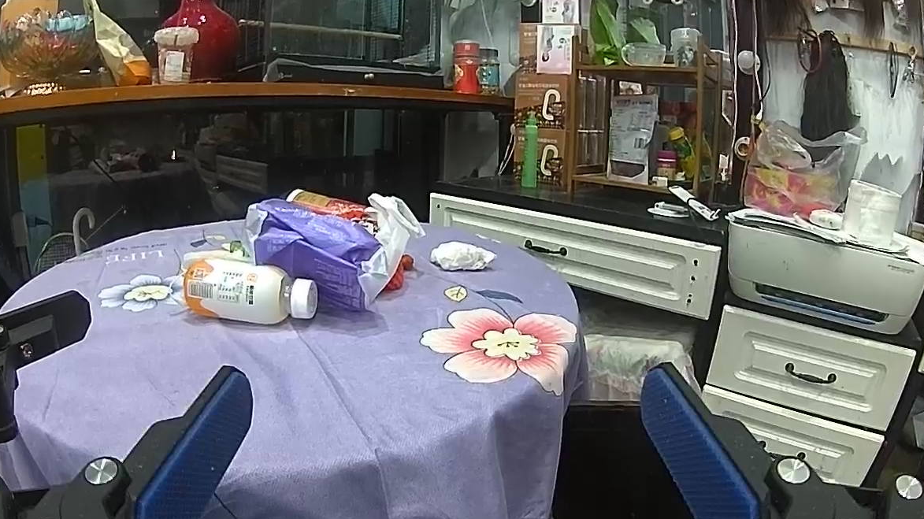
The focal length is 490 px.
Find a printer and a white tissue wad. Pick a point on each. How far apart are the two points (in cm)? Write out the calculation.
Printer: at (788, 264), depth ~ 68.9 cm
White tissue wad: at (454, 253), depth ~ 67.1 cm
Difference across the image ~ 58.3 cm
Depth difference = 68.9 - 67.1 = 1.8 cm
Distance = sqrt(difference across the image**2 + depth difference**2) = sqrt(58.3**2 + 1.8**2) = 58.3 cm
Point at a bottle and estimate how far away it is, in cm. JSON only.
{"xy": [228, 288], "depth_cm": 44.6}
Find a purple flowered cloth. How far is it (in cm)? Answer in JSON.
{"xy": [398, 452], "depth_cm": 29.2}
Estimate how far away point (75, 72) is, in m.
0.748
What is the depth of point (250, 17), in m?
1.126
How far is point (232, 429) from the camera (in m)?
0.099
